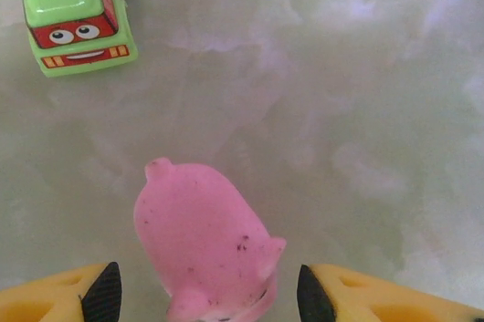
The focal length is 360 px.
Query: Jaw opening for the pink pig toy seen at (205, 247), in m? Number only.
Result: 0.037
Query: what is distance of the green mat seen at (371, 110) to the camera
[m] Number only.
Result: 0.118
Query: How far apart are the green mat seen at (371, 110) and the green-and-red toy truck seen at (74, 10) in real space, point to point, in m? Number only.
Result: 0.095
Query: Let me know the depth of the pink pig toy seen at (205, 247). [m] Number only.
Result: 0.086
